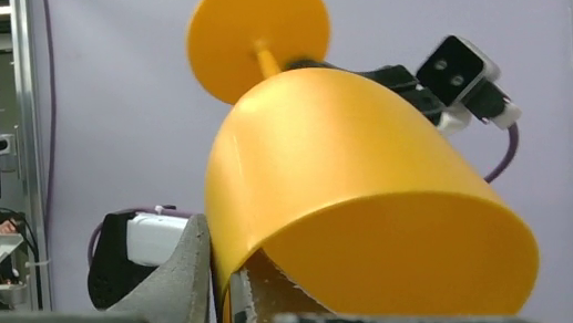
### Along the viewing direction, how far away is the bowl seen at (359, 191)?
90 millimeters.

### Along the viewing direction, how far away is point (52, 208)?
826 millimeters.

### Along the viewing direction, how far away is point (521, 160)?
929 millimeters.

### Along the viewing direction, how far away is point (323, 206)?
89 millimeters.

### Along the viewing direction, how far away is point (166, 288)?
86 millimeters.

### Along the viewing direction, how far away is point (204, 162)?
852 millimeters.

